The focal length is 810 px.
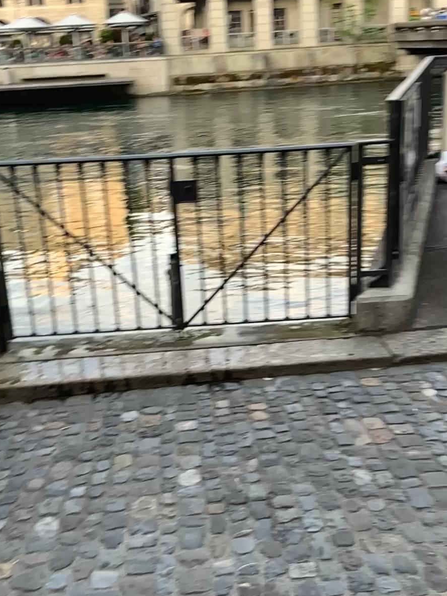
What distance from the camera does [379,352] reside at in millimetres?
4210

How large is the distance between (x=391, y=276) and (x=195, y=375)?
134cm

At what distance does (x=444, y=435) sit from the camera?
10.7ft

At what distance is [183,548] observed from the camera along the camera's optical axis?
8.52 ft

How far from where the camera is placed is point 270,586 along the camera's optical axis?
7.74 feet

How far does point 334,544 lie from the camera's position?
101 inches

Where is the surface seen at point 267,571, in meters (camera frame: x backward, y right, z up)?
(-2.44, 0.13, -0.84)

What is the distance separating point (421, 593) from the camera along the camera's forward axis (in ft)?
7.48

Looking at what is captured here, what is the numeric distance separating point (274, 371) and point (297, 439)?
2.65 feet

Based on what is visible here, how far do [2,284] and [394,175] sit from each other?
7.46 ft

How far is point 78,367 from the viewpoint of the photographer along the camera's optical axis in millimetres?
4213

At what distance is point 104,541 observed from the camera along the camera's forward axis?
2677 mm

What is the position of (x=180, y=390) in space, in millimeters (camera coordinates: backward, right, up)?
(-4020, -217, -463)

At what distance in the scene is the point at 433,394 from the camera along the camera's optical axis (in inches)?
146

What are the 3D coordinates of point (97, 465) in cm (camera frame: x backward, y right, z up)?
(-324, -51, -68)
